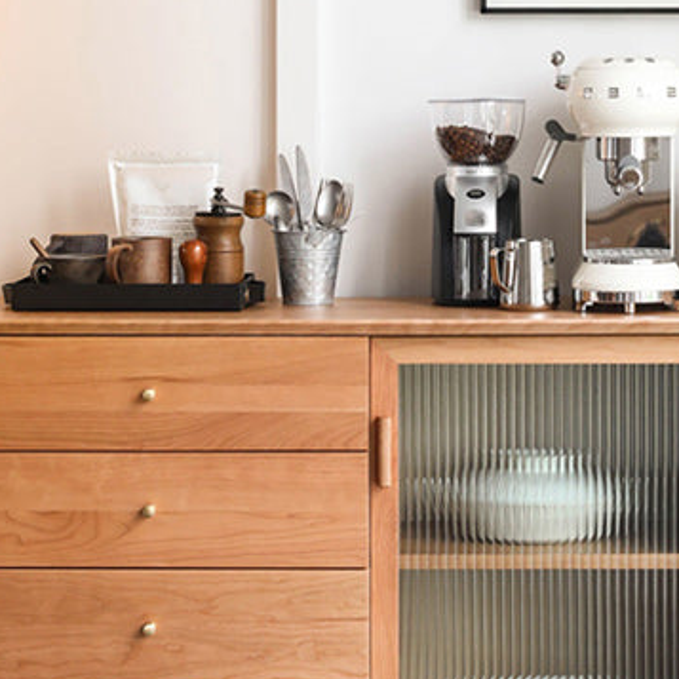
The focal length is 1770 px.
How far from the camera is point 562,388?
2.54 m

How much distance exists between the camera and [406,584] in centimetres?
256

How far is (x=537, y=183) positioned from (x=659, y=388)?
495mm

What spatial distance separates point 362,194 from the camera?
2.93 m

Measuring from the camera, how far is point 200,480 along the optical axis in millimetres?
2555

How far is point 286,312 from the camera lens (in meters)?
2.64

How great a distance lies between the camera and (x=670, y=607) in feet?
8.32

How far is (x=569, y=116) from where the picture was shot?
9.44 ft

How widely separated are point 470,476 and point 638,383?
0.92ft

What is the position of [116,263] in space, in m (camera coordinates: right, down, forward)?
(-0.33, -0.11, 2.66)

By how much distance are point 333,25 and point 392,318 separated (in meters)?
0.62

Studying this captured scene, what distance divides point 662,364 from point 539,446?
0.21m

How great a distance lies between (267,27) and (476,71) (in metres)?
0.35

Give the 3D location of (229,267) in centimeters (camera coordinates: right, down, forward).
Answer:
(-17, -11, 269)

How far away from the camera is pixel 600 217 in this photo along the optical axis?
105 inches

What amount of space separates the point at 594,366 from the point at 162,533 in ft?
2.18

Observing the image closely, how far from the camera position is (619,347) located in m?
2.51

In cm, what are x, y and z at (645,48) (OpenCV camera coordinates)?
(50, -48, 287)
